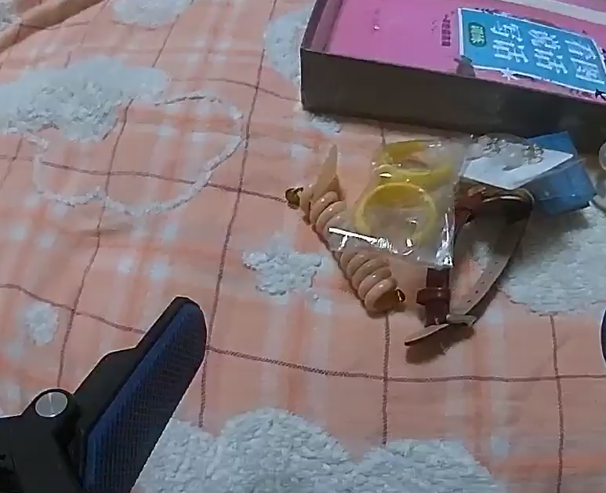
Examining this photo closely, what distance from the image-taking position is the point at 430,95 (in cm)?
24.5

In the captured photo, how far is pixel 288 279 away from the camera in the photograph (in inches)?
8.59

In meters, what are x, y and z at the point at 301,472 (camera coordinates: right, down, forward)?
(-0.004, 0.092, 0.182)

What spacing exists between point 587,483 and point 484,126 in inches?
7.78

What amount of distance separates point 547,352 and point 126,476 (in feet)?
0.598

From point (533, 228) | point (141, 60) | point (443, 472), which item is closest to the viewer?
point (443, 472)

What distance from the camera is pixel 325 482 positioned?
0.594ft

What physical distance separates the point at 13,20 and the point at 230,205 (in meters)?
0.297

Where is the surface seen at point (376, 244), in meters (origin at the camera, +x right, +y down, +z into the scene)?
(0.031, -0.001, 0.202)

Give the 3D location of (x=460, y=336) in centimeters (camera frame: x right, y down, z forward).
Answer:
(6.7, 4.1, 20.1)

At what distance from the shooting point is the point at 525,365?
0.192 meters

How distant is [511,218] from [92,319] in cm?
20.9

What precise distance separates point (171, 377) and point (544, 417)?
159mm

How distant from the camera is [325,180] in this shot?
23.2 cm

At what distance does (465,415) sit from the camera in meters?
0.185

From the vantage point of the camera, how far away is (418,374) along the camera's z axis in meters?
0.195

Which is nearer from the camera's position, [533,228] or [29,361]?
[29,361]

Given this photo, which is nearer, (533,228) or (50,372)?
(50,372)

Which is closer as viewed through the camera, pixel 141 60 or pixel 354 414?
pixel 354 414

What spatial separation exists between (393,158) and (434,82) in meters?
0.051

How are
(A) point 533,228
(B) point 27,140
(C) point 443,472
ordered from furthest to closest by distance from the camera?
(B) point 27,140, (A) point 533,228, (C) point 443,472

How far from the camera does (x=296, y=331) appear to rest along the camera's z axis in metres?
0.207

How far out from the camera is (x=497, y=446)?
0.179 m
